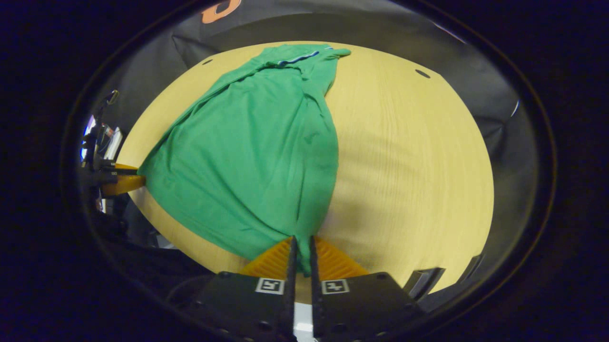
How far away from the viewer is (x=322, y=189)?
178 millimetres

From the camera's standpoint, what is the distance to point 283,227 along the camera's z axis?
0.161 metres
